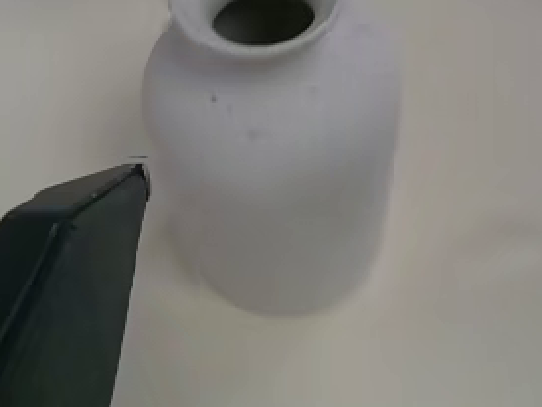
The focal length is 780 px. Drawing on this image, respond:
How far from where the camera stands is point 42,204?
3.28 inches

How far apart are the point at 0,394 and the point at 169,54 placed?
161mm

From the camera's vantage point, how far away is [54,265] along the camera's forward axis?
0.07 meters

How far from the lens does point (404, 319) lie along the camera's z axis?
0.977ft

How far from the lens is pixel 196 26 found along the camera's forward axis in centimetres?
19.7

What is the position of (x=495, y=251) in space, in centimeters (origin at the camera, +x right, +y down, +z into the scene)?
(8.9, 1.9, 30.6)

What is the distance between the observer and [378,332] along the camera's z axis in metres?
0.30

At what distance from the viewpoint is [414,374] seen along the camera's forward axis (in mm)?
288

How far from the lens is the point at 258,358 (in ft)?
0.97

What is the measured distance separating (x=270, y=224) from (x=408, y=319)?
98 millimetres

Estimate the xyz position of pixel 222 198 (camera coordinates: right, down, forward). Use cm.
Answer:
(-1.3, -0.2, 21.6)

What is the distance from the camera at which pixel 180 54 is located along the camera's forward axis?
21.0 cm

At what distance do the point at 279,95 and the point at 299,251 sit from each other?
6.0 cm

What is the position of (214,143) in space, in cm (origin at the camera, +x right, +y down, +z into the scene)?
(-1.5, -1.6, 20.7)

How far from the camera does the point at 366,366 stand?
0.29 m

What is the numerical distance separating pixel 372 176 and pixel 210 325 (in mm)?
102
